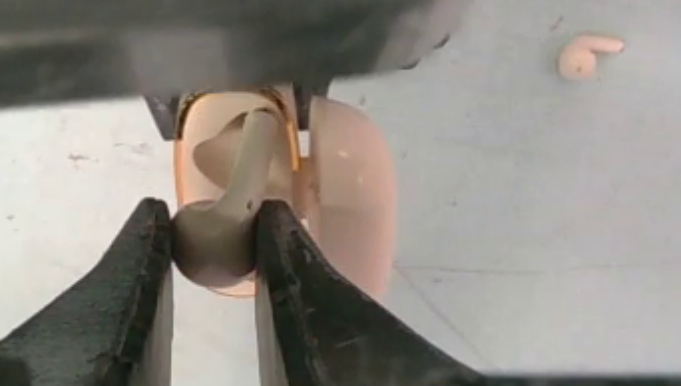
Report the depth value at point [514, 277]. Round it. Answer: 0.43 metres
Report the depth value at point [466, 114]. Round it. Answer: 0.38 metres
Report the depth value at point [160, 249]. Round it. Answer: 0.12 metres
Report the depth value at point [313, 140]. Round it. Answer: 0.16 metres
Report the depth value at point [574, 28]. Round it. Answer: 0.38 metres
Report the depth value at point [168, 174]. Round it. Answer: 0.34 metres
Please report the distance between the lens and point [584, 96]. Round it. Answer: 0.40 metres
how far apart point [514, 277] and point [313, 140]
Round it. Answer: 0.29 metres
